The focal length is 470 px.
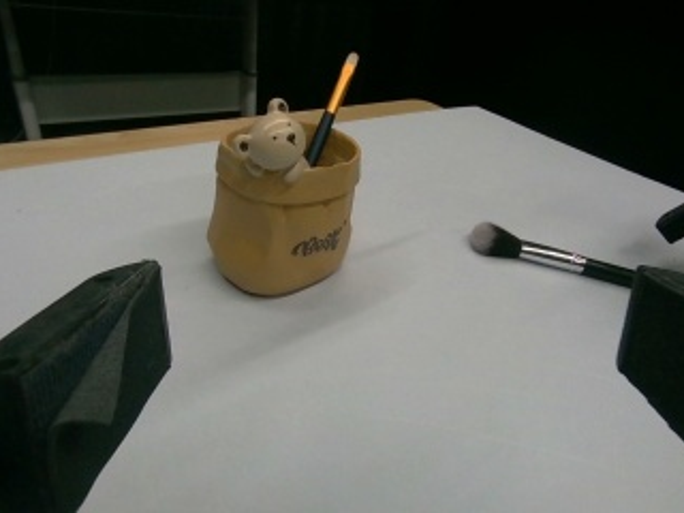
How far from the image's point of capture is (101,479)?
16.9 cm

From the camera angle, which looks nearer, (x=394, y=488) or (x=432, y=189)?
(x=394, y=488)

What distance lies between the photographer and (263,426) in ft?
0.644

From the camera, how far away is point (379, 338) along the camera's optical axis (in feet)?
0.823

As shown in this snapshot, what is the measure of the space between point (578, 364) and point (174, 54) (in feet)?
5.554

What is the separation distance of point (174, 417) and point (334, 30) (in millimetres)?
2318

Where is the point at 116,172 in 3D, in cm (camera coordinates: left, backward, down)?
(17.5, -36.1, -6.6)

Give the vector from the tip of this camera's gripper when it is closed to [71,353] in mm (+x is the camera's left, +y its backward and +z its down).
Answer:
(47, 51, 5)

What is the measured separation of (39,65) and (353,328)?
156.3 centimetres

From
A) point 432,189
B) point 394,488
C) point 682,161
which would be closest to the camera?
point 394,488

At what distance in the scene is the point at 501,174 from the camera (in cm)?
47.1

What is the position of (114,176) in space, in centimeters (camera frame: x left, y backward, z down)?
(17.4, -35.6, -6.1)

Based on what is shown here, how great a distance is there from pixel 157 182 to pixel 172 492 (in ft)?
0.819

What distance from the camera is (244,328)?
243 millimetres

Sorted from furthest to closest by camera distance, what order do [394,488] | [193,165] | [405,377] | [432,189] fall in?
1. [432,189]
2. [193,165]
3. [405,377]
4. [394,488]

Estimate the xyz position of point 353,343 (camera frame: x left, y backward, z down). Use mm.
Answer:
(-6, -245, 46)

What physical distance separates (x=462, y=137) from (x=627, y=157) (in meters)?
0.693

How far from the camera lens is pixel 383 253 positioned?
320 mm

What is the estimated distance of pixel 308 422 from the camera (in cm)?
20.1

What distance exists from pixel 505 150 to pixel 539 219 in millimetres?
162

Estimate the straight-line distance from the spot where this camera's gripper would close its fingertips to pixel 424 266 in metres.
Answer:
0.206

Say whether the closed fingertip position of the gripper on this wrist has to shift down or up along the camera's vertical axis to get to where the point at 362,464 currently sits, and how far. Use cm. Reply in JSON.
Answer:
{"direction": "down", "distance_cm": 7.7}

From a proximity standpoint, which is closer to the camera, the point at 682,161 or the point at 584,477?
the point at 584,477

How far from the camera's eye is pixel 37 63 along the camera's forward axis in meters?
1.370

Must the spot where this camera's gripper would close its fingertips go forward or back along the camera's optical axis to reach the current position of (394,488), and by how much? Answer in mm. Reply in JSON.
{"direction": "forward", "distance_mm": 69}

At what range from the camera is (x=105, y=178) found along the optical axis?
35.0 cm

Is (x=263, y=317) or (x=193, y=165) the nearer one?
(x=263, y=317)
